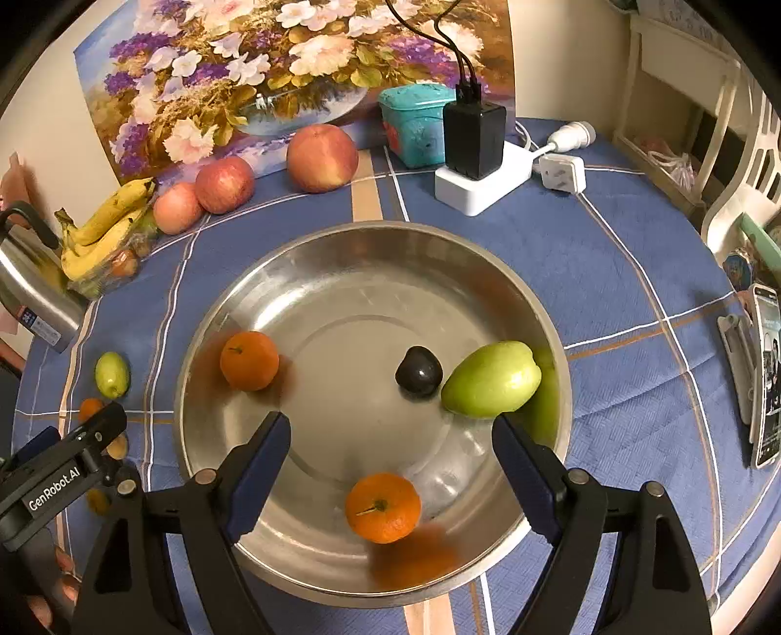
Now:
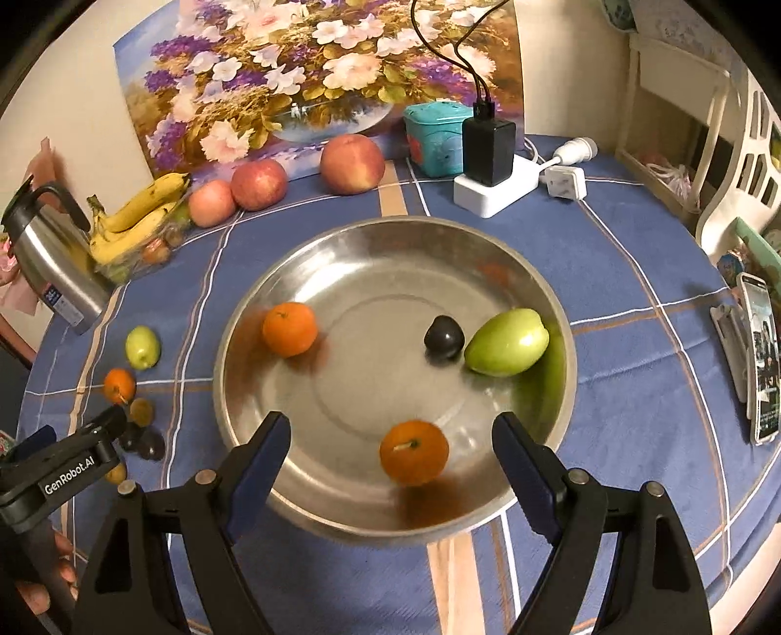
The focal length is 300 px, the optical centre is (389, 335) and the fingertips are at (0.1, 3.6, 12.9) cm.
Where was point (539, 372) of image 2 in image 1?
[528, 410]
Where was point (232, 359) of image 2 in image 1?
[191, 396]
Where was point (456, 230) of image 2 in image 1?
[433, 237]
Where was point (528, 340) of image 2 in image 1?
[516, 381]
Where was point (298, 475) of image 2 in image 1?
[266, 526]
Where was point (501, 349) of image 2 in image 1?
[484, 392]
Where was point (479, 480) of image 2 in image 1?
[458, 536]
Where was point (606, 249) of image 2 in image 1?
[607, 250]
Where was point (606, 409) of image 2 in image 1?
[602, 446]
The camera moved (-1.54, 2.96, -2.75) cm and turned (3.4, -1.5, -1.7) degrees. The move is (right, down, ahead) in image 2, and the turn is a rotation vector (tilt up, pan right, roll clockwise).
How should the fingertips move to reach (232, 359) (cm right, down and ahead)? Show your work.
Same point in image 1: (191, 396)
Lens distortion: too large to triangulate
Depth ≈ 18.8 cm
Right of the camera ≈ -10.9 cm
Down from the camera ≈ 1.7 cm
From the fingertips = (right, down, depth) − fingertips = (-10.9, 1.7, 18.8) − (0.1, 3.6, 12.9) = (-11.0, -1.9, 5.9) cm
Is that point where the fingertips would close? no
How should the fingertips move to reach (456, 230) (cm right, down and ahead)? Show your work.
Same point in image 1: (433, 237)
Lens distortion: too large to triangulate
Depth ≈ 22.3 cm
Right of the camera ≈ 5.3 cm
Down from the camera ≈ -8.3 cm
From the fingertips = (right, down, depth) − fingertips = (5.3, -8.3, 22.3) − (0.1, 3.6, 12.9) = (5.2, -11.9, 9.4) cm
Is that point where the fingertips would close? no
